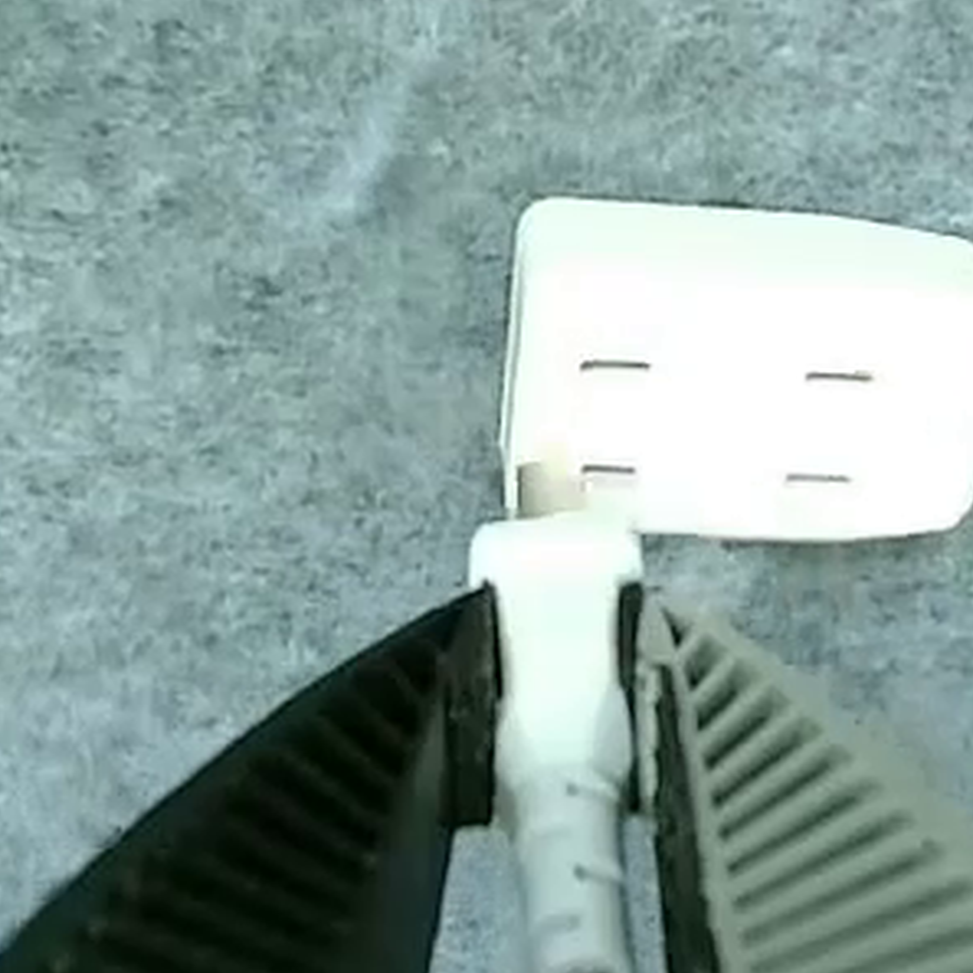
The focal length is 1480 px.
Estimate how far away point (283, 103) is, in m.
0.149
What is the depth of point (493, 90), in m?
0.148
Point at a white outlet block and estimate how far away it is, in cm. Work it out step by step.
Pixel: (748, 371)
Opposite edges: (769, 539), (793, 215)
Apparent size = sqrt((793 - 769)^2 + (539 - 215)^2) = 325 px
Actual size ≈ 3.3 cm
Distance from the camera = focal length * actual size / apparent size = 1480 * 3.3 / 325 = 15.0 cm
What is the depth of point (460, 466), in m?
0.173
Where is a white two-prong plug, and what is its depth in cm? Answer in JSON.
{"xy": [558, 709], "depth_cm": 13.0}
